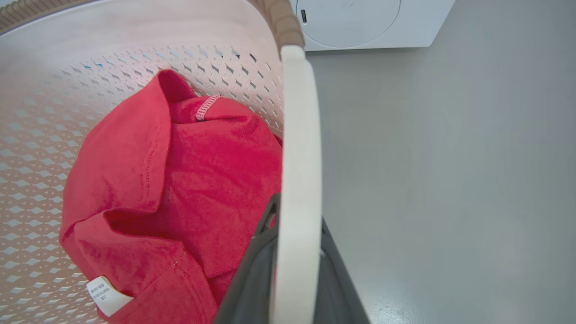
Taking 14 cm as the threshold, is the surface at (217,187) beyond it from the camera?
yes
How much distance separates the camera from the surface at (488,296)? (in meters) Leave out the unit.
0.179
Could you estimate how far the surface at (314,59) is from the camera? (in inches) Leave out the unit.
9.6
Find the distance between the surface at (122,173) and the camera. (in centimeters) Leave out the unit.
18.0
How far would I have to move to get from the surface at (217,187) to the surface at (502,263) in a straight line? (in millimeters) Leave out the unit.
250
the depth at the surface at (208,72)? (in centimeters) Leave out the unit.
18.1
